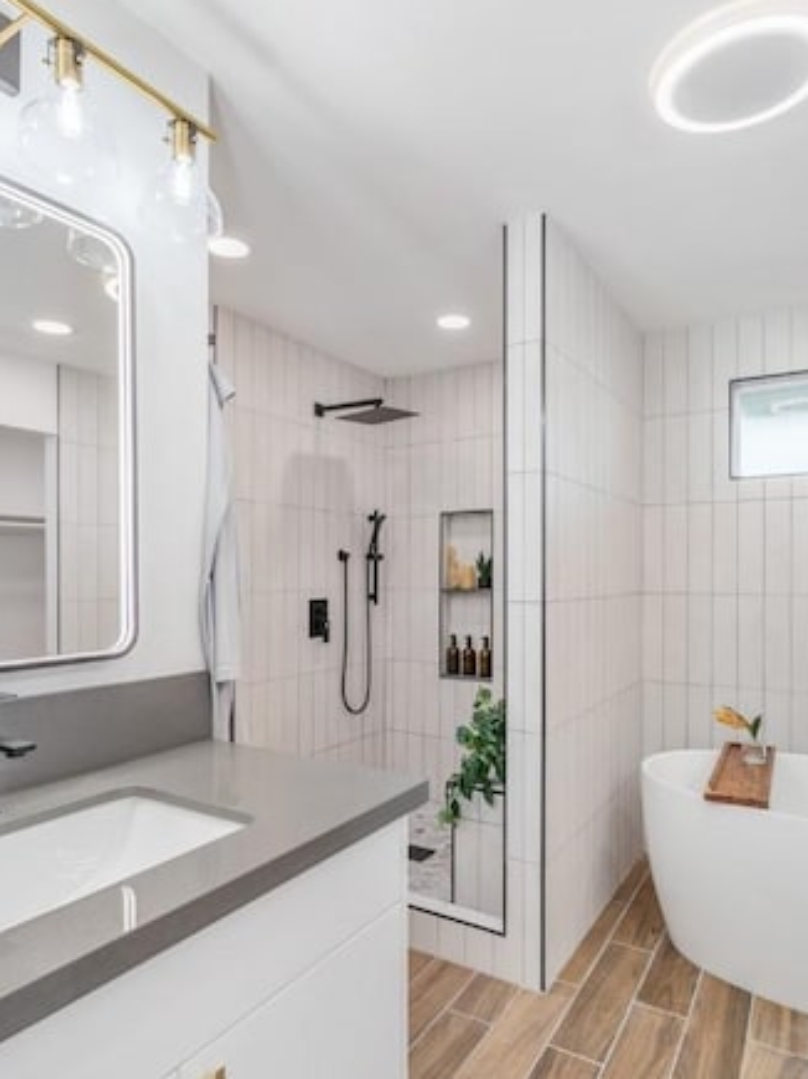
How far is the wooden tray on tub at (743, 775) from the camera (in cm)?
237.9
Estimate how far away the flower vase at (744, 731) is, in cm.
268.6
